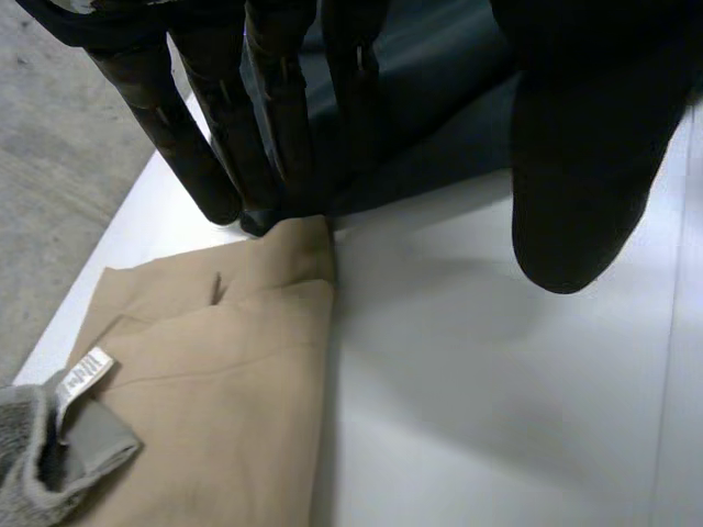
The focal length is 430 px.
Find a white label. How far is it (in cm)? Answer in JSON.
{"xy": [96, 362], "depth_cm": 21.7}
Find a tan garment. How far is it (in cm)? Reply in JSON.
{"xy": [215, 332], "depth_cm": 18.3}
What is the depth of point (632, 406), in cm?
10.3
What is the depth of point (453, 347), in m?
0.138
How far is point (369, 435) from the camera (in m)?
0.138
